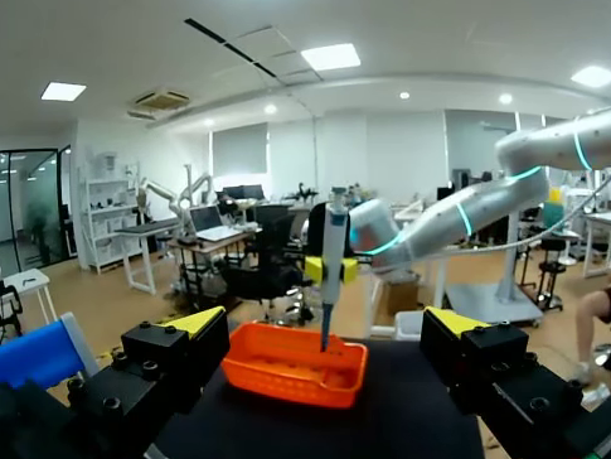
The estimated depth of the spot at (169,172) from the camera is 5.23 meters.
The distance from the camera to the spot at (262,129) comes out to 5.55 meters.
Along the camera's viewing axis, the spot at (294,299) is 2.59 meters out.
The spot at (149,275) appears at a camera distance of 2.72 meters.
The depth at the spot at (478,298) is 1.98 meters.
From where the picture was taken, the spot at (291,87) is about 3.55 meters away.
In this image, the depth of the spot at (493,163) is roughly 4.20 meters.
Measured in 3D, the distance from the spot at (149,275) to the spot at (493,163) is 5.98 meters.
